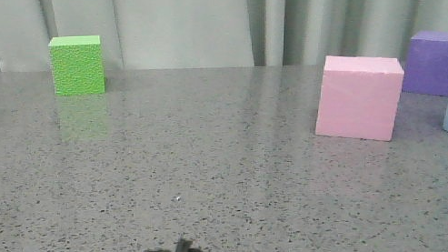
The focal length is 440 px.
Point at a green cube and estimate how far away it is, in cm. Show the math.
Position in the image: (74, 55)
Edges: (52, 66), (102, 63)
Size in pixels = sqrt((102 - 52)^2 + (66 - 63)^2) = 50 px
Actual size: about 5.9 cm
Depth = focal length * actual size / size in pixels = 440 * 5.9 / 50 = 51.9 cm
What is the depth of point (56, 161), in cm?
37.4
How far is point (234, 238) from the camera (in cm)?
26.5
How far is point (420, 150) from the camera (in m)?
0.37
